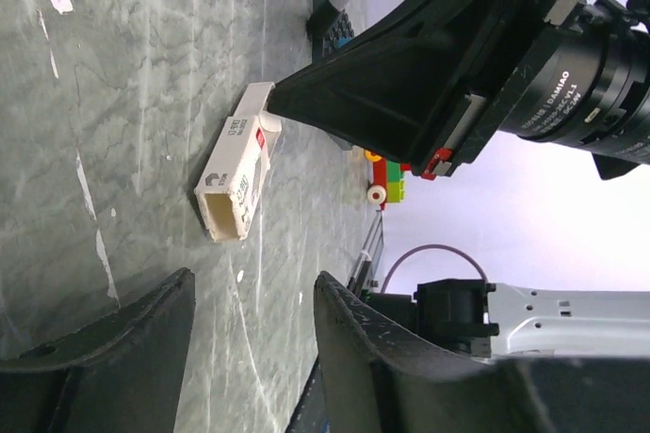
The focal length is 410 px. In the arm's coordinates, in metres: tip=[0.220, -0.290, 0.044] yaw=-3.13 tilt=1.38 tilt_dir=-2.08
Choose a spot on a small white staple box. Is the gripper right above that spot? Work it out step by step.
Small white staple box: pixel (238, 165)
Going straight down, the gripper lands at: (174, 275)
Error right in the image ≈ 0.011 m
Error up in the image ≈ 0.046 m
Image right, in the arm's axes = (cos(yaw), sin(yaw)) = (cos(-3.13), sin(-3.13)) = (-1.000, -0.012)
Image up, in the arm's axes = (-sin(yaw), cos(yaw)) = (0.012, -1.000)
Move = error right × image right + error up × image up = 0.011 × (-1.000, -0.012) + 0.046 × (0.012, -1.000) = (-0.010, -0.046) m
Goal = tip + move = (0.220, -0.290) + (-0.010, -0.046) = (0.210, -0.336) m
Distance to move = √((-0.010)² + (-0.046)²) = 0.047 m
Lined up (within 0.02 m)? 0.047 ≥ 0.02, so no
